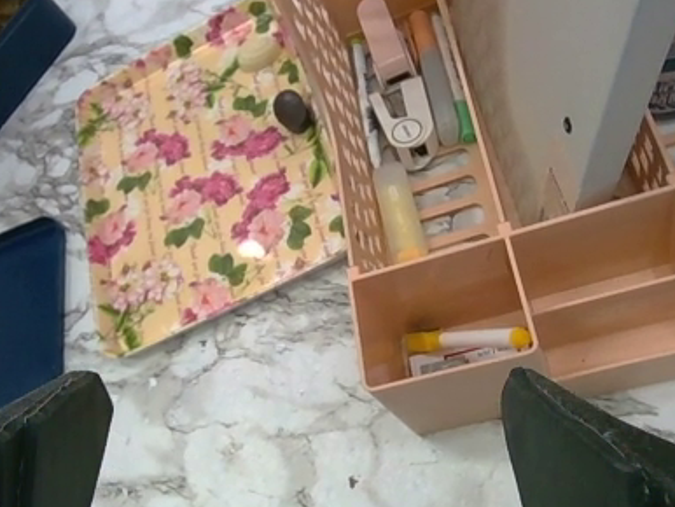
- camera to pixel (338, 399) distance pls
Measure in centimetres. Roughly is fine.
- 43 centimetres from the camera.
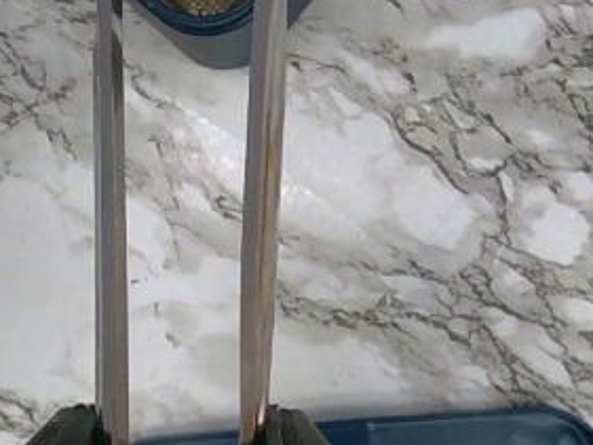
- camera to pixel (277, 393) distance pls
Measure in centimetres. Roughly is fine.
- 31 centimetres from the camera.
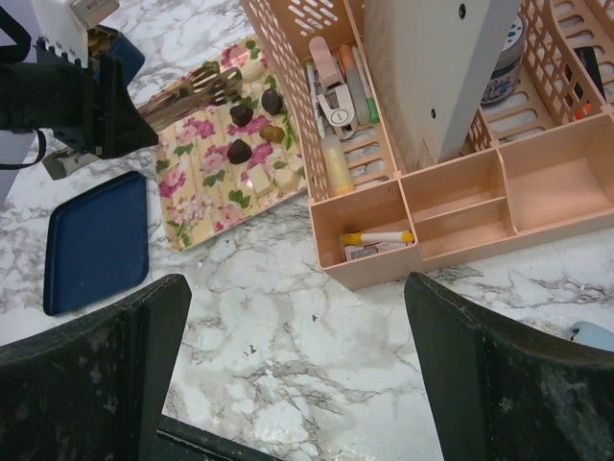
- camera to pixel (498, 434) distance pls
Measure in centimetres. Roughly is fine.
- 8 centimetres from the camera.
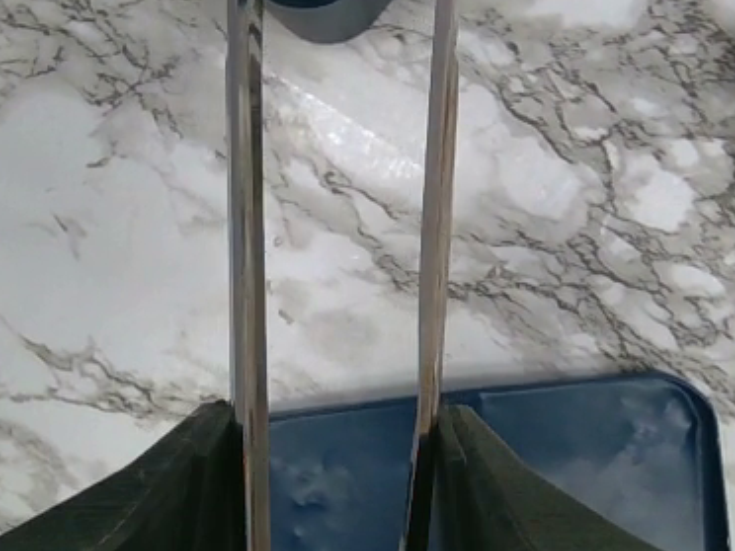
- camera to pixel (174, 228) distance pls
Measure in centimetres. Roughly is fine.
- 30 centimetres from the camera.
